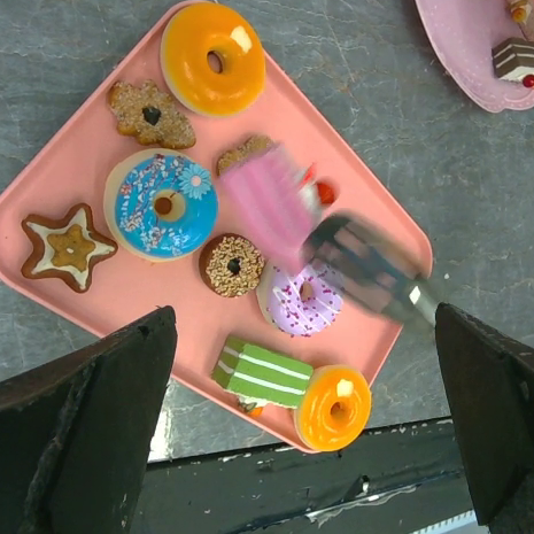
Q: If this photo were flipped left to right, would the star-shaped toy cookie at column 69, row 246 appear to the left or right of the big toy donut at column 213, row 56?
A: right
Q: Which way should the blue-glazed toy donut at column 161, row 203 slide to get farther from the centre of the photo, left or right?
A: left
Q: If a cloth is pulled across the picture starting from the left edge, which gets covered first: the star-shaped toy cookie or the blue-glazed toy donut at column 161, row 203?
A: the star-shaped toy cookie
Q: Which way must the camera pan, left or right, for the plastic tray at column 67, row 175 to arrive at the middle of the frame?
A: left
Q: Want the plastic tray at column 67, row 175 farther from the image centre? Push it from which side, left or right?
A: right
